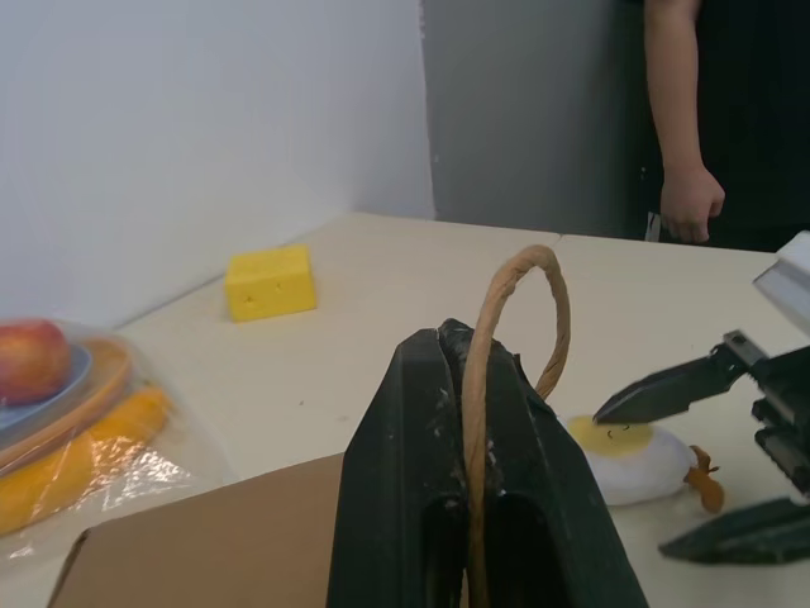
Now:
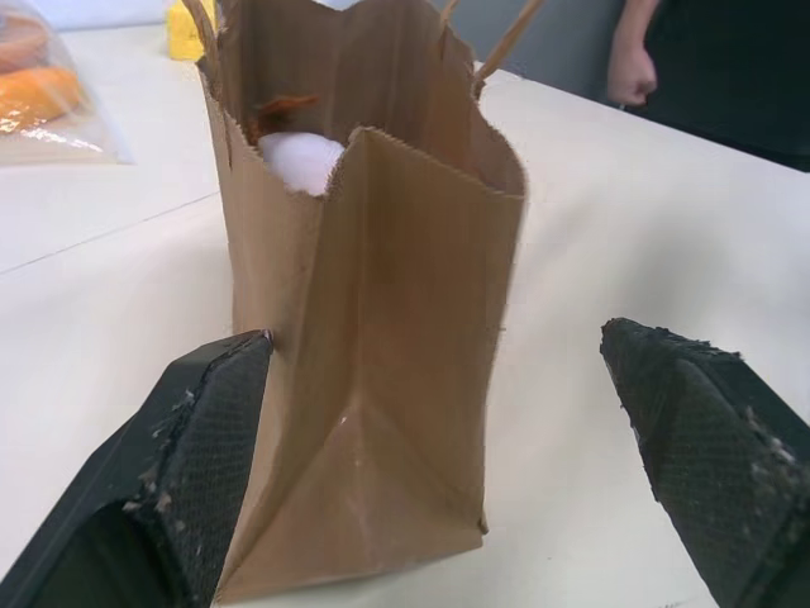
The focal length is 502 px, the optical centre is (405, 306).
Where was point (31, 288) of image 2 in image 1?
out of view
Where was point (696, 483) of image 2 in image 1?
on the gripper
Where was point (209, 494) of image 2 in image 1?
on the gripper
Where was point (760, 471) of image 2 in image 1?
on the gripper
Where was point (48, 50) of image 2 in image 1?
[133, 375]
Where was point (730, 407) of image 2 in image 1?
on the gripper
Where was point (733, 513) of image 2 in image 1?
on the gripper
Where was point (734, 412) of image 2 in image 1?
on the gripper
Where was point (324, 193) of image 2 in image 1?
moved
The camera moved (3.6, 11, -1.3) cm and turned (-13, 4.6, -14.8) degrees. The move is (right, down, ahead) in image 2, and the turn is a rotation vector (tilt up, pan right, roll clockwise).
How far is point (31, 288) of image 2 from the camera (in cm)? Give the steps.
Match in image 1: out of view, so can't triangulate
Depth ≈ 25.5 cm
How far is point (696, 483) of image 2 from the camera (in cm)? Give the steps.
Match in image 1: it moves with the camera, so can't triangulate
Depth ≈ 7.2 cm
